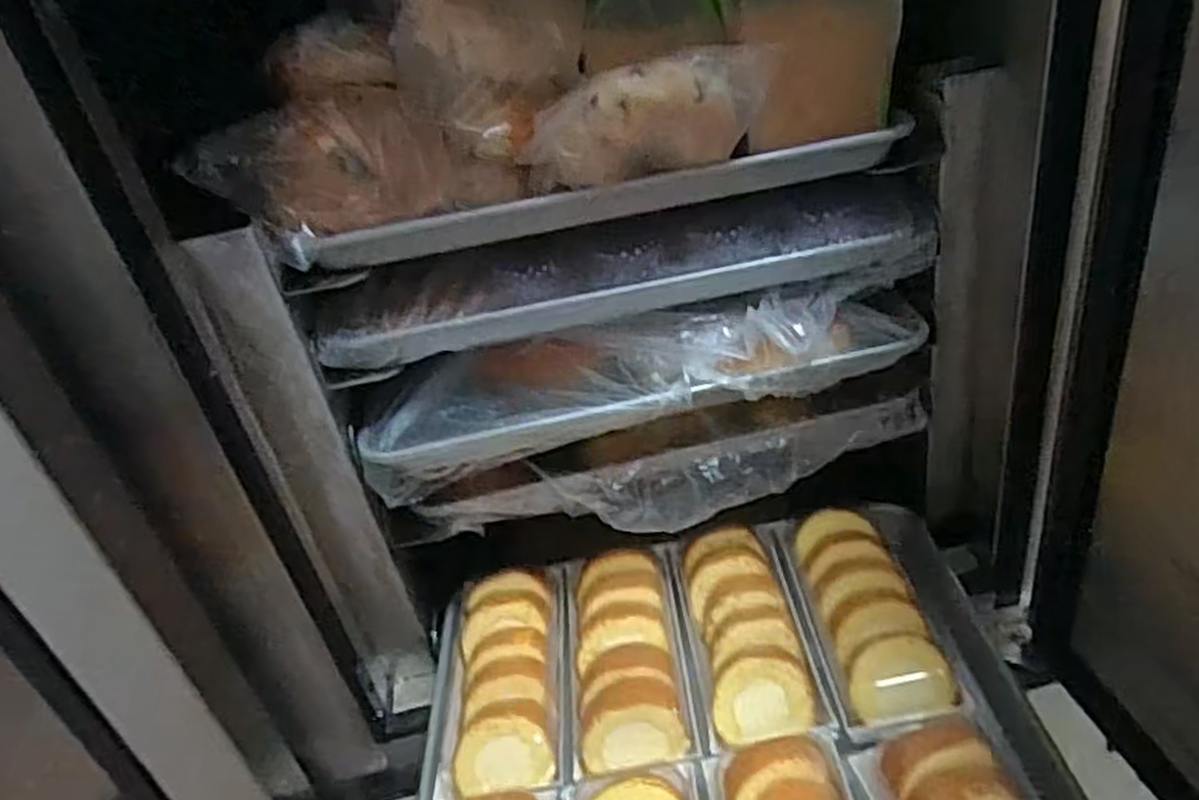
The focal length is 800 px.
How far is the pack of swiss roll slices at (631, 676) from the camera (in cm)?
58.3
